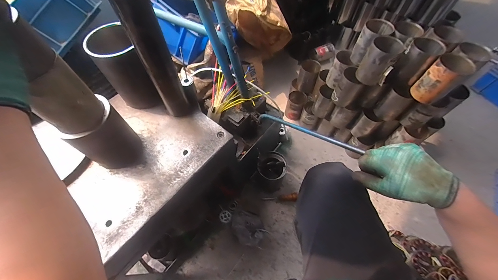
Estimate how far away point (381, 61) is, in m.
0.68
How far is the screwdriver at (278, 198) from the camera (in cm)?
91.6
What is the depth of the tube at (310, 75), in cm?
104.7
